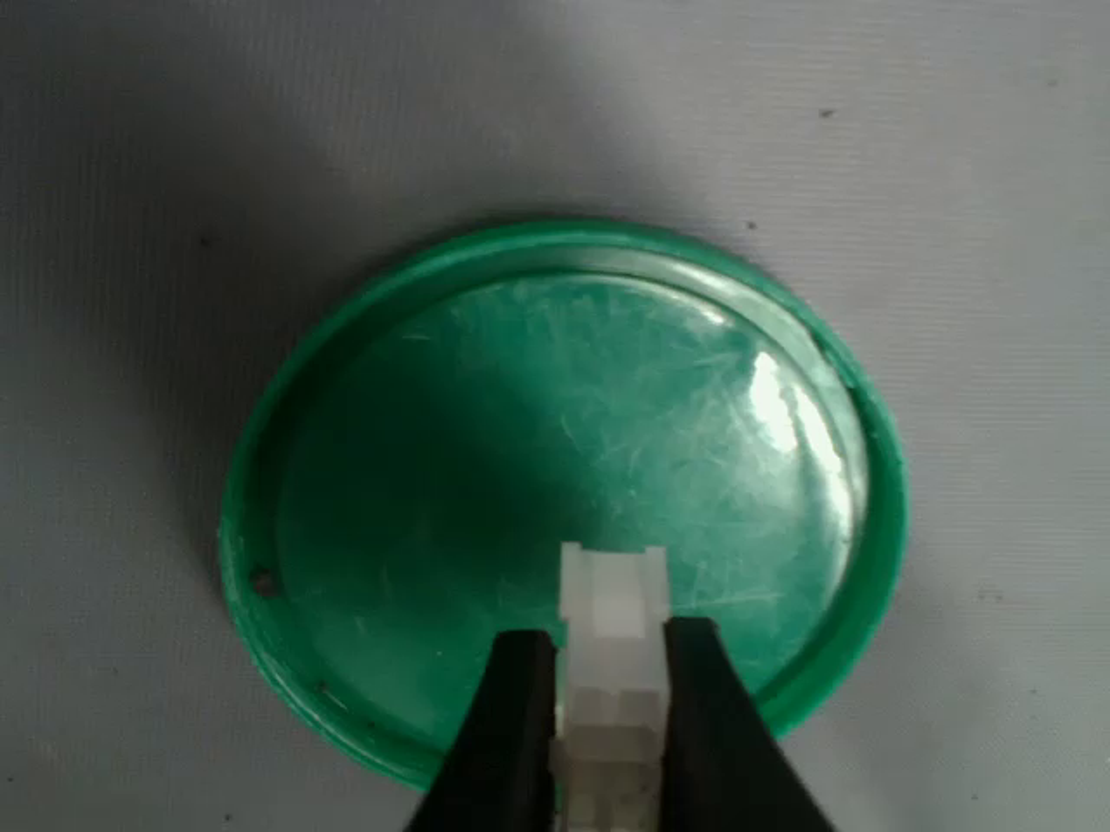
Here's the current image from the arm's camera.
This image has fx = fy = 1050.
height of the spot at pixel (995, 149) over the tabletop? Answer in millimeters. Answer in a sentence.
Its height is 0 mm.

